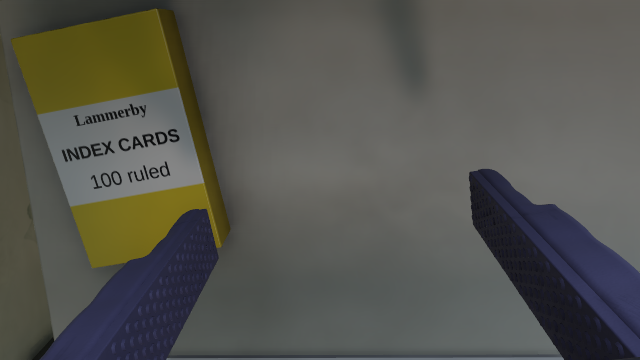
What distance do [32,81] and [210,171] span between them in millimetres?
101

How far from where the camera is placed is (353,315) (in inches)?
12.45

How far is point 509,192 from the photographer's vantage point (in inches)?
6.65

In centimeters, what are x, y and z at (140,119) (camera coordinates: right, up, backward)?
(-9.4, 3.2, -25.6)

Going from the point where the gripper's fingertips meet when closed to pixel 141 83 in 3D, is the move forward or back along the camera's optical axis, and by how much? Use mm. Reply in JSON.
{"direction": "forward", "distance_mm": 43}

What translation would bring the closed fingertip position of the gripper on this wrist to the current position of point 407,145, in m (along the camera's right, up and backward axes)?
(0.042, 0.035, -0.075)

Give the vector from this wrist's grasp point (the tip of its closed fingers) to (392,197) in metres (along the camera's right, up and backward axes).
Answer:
(0.035, 0.005, -0.085)

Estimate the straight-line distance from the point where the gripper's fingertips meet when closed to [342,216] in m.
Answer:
0.089

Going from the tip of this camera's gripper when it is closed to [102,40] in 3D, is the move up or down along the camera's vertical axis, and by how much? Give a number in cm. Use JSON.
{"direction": "up", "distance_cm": 8.5}

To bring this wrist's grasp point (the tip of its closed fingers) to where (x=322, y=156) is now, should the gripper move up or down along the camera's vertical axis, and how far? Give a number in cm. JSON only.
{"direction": "up", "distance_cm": 2.9}

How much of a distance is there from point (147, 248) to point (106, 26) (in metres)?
0.120

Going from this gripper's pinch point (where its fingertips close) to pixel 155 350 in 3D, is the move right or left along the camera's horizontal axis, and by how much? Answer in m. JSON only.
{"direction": "left", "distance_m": 0.056}

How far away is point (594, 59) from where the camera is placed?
266 mm

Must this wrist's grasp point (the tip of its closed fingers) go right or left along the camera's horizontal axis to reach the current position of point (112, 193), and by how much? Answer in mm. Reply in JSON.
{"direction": "left", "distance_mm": 122}

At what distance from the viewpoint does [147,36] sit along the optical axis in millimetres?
244

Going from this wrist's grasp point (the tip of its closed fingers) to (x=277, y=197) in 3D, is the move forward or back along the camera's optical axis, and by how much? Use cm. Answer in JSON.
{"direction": "forward", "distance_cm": 8.7}

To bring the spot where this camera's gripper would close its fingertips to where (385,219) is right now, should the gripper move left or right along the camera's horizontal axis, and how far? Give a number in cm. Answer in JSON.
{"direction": "right", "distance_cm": 3.1}

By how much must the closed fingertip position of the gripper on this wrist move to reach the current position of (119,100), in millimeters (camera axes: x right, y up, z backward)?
(-112, 57, -46)

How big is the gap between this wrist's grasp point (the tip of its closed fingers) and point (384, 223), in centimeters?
9.5

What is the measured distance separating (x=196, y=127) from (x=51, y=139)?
0.249 feet
